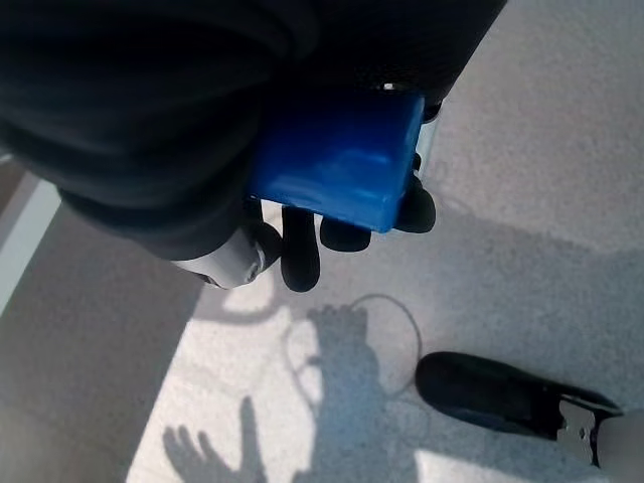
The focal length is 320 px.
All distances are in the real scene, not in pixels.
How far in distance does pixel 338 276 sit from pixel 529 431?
0.880 feet

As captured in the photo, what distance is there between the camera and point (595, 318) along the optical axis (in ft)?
1.260

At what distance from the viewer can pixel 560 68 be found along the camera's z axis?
0.488 metres

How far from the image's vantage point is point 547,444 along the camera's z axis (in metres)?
0.355

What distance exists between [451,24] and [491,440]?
1.432 ft

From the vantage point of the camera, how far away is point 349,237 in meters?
0.126

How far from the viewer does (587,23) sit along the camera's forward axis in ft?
1.652

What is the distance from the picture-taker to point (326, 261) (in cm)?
45.0

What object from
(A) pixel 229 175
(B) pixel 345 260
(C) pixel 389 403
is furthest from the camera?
(B) pixel 345 260

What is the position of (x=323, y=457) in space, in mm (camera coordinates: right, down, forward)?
(21, 238, 377)

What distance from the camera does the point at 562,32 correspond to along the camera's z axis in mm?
505

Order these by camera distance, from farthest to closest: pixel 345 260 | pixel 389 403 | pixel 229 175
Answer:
pixel 345 260 > pixel 389 403 > pixel 229 175

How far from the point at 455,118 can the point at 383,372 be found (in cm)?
39.3

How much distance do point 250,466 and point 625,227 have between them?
0.561 meters

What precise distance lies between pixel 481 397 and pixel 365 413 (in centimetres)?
13.1

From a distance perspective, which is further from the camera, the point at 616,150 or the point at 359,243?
the point at 616,150

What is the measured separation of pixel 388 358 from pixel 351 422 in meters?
0.089

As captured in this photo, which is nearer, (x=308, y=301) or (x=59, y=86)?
(x=59, y=86)

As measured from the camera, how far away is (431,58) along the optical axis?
7.6cm

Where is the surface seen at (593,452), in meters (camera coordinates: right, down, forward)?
(0.244, 0.167, 0.265)

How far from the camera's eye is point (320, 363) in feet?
1.345

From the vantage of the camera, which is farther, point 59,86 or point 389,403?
point 389,403

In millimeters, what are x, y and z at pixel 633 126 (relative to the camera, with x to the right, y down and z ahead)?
(466, -185, 443)
